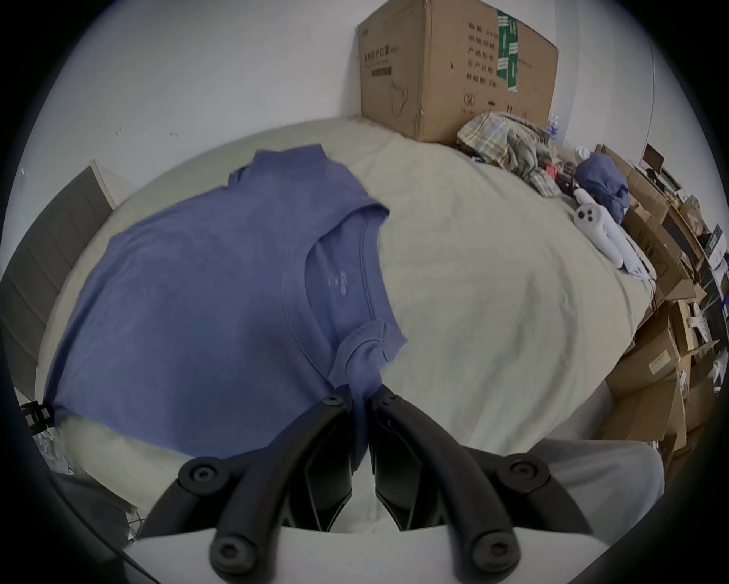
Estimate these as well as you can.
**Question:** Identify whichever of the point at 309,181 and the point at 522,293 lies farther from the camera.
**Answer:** the point at 309,181

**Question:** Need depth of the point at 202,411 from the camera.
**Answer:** 0.112 m

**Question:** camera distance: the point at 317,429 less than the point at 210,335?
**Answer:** yep

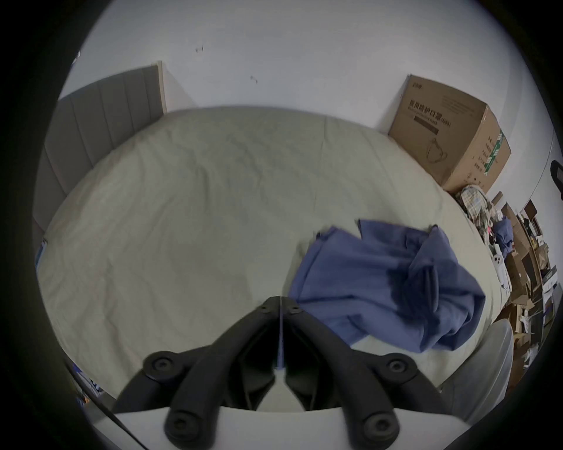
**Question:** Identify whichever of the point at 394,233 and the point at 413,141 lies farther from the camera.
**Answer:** the point at 413,141

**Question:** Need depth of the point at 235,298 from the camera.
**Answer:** 0.174 m

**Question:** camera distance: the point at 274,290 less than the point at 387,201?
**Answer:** yep

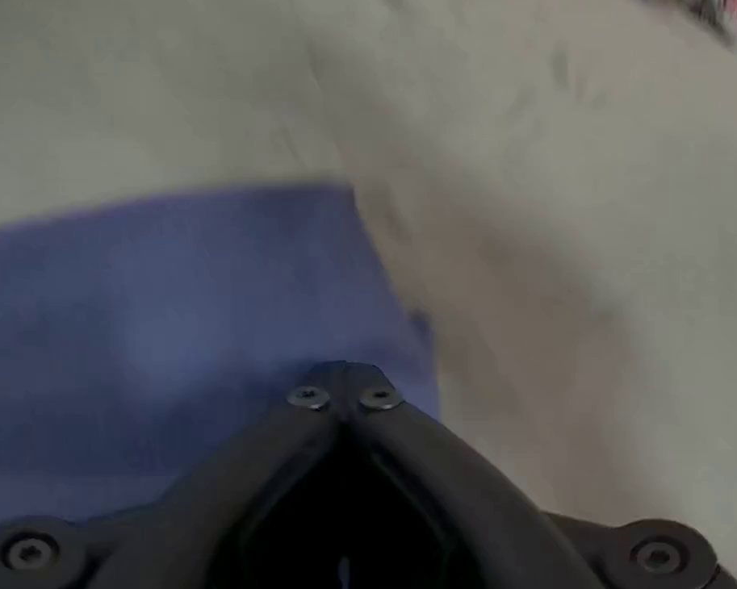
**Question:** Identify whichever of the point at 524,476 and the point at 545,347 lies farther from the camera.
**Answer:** the point at 545,347

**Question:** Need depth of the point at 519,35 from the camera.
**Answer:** 0.298 m

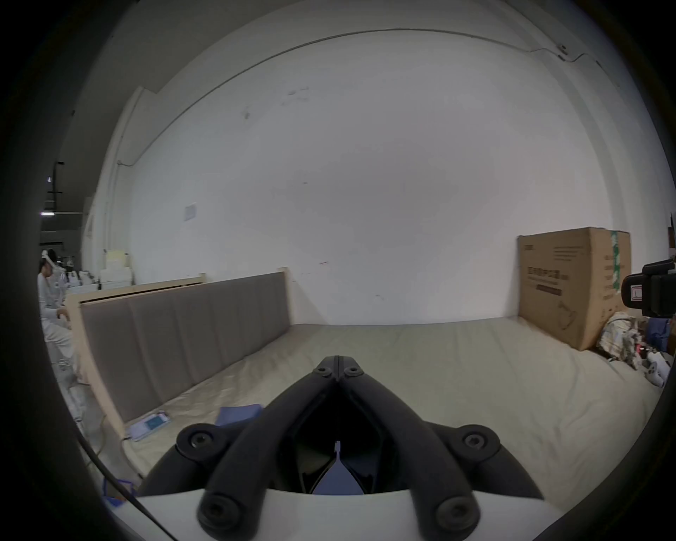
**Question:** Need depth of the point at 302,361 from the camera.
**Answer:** 0.756 m

